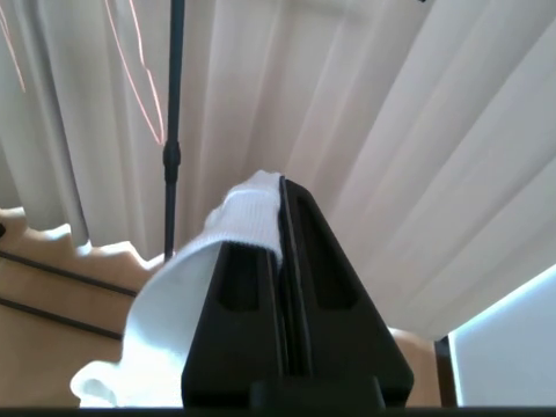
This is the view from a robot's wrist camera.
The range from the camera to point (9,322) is 1.183 m.
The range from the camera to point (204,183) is 1.075 m.
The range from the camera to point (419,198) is 1.011 m.
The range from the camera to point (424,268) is 1.217 m.
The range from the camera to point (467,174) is 0.930 m.
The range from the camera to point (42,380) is 1.103 m.
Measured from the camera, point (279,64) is 0.813 m away.
